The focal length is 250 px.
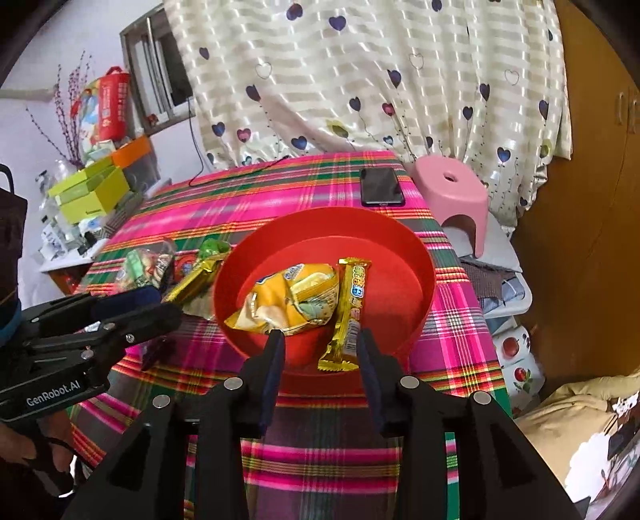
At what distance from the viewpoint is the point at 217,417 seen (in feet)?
0.196

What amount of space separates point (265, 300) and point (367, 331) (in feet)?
0.360

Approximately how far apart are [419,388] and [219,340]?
0.229 m

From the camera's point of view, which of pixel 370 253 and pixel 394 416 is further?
pixel 370 253

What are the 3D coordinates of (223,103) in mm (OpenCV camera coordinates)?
(-292, -509, 573)

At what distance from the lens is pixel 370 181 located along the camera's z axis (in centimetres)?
45.0

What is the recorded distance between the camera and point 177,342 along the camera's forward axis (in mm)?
250

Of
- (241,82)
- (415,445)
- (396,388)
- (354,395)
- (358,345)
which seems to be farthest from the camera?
(241,82)

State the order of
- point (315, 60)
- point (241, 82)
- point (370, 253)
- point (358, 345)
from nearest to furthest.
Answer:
point (358, 345)
point (370, 253)
point (315, 60)
point (241, 82)

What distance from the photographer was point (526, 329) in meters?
0.736

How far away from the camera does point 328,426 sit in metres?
0.173

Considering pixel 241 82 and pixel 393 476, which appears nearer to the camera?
pixel 393 476

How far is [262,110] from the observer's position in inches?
25.16

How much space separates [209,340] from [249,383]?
197 millimetres

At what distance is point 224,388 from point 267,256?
0.253 m

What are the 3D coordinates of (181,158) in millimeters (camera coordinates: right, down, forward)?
(-535, -440, 769)

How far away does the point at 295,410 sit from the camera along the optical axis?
187 mm

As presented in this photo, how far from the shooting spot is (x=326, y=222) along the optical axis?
31.7cm

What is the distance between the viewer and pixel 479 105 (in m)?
0.511

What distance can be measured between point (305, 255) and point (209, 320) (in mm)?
144

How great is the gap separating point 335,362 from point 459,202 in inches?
19.79

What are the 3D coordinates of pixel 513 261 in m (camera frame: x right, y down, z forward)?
(0.597, -0.031, 0.586)

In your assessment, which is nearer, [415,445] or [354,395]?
[415,445]
